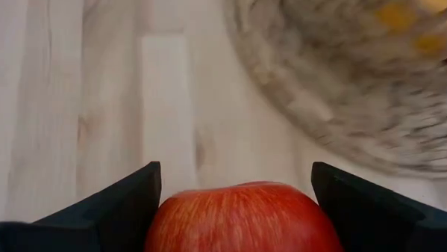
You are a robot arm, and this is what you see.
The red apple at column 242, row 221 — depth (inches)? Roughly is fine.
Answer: The depth is 3in.
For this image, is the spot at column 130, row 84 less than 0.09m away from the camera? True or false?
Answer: False
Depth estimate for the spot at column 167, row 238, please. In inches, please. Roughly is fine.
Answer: About 3in.
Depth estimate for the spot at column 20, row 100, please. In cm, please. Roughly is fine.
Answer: The spot at column 20, row 100 sits about 19cm away.
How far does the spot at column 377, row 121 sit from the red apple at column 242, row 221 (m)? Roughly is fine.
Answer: My estimate is 0.20m.
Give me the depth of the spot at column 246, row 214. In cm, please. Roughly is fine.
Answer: About 8cm from the camera.
